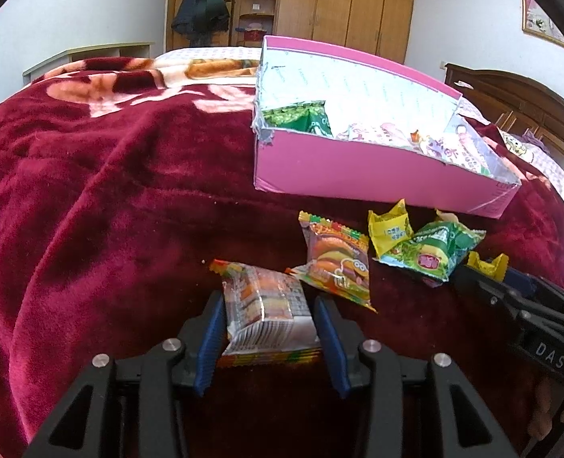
is the spot at pixel (215, 169) more distant from the lens than the spot at pixel (263, 409)
(Y/N)

Y

camera to the spot at pixel (310, 142) distance pls
Give it in inches. A rough figure will do.

Approximately 5in.

Find out if the spot at pixel (348, 233) is farther than 9in from the camera
(Y/N)

N

Say the depth of the spot at pixel (339, 188). Give it in inches. A rough figure will do.

6in or so.

Which is farther from the spot the photo was taken from, the spot at pixel (374, 374) or the spot at pixel (291, 172)?

The spot at pixel (291, 172), I'd say.

